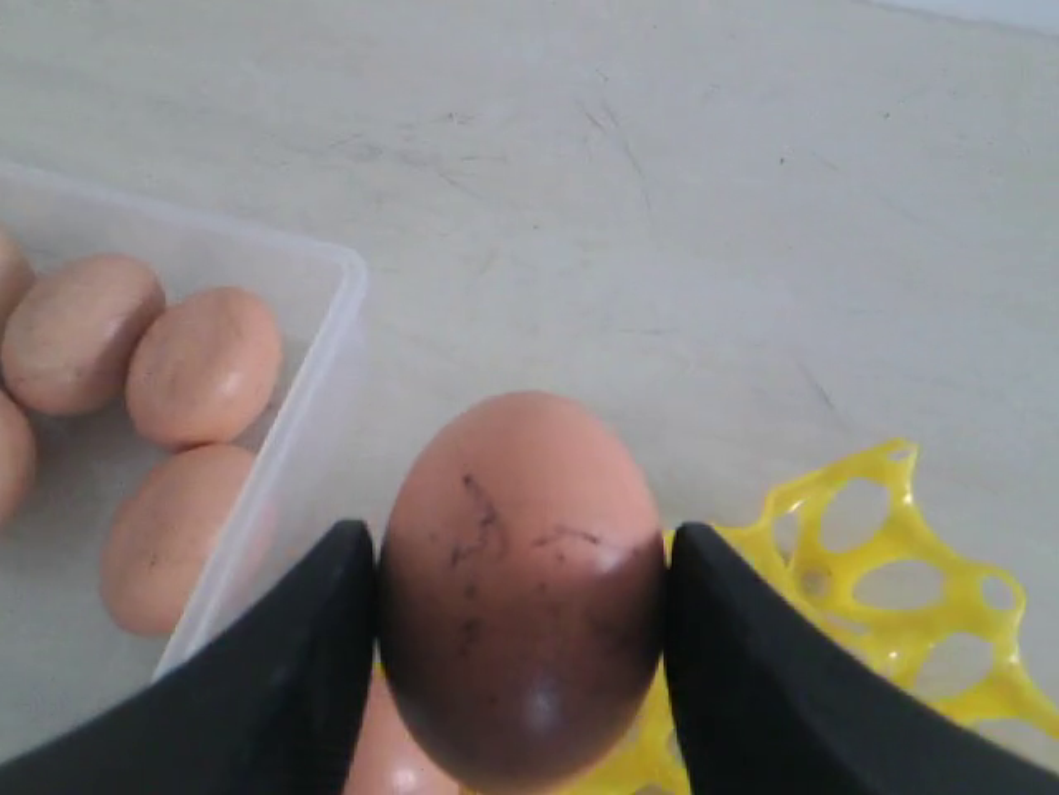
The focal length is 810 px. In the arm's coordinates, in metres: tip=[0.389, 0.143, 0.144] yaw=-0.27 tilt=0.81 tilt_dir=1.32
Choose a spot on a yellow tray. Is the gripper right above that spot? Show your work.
Yellow tray: at (859, 570)
Spot straight below the gripper: (522, 578)
Error right in the image ≈ 0.105 m
Error up in the image ≈ 0.031 m
Image right, in the arm's axes = (cos(yaw), sin(yaw)) = (cos(-0.27), sin(-0.27)) = (0.964, -0.267)
Image up, in the arm's axes = (-sin(yaw), cos(yaw)) = (0.267, 0.964)
Move = error right · image right + error up · image up = 0.105 · (0.964, -0.267) + 0.031 · (0.267, 0.964) = (0.109, 0.002) m
Goal = tip + move = (0.389, 0.143) + (0.109, 0.002) = (0.498, 0.145) m
Length of the move = √(0.109² + 0.002²) = 0.109 m
Lined up (within 0.02 m)? 0.109 ≥ 0.02, so no
